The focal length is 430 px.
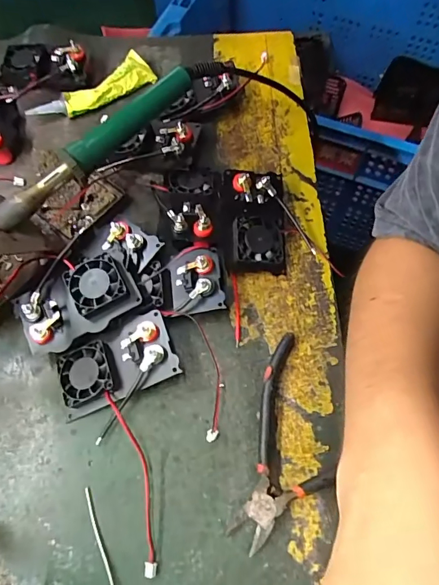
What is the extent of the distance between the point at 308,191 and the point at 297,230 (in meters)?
0.046

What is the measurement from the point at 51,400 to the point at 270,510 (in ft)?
0.585

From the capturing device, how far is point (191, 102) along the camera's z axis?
419 mm

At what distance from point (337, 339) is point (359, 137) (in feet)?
1.169

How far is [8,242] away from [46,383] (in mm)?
111

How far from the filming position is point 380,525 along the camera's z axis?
0.523ft

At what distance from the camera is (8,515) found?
11.80 inches

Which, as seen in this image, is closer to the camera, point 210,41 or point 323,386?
point 323,386

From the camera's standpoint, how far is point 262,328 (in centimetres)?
35.4

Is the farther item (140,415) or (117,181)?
(117,181)

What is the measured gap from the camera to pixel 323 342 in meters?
0.347

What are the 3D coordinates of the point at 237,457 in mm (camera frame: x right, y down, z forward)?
(13, 121, 315)

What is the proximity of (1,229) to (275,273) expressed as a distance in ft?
0.710

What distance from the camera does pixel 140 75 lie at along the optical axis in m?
0.444

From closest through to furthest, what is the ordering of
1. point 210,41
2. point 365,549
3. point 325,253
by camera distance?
point 365,549, point 325,253, point 210,41

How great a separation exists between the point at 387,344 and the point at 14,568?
0.924 ft

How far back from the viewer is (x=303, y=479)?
30.7 centimetres

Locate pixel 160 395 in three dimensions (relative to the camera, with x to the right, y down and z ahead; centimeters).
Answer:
(-4.5, 8.0, 33.2)

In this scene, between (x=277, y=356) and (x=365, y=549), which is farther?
(x=277, y=356)

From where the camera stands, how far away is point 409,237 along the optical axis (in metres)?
0.310

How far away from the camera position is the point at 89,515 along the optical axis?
0.977 ft

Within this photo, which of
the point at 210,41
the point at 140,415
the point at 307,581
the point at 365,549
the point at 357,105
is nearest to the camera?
the point at 365,549

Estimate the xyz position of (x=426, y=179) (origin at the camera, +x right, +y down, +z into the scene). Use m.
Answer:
(0.139, -0.076, 0.290)
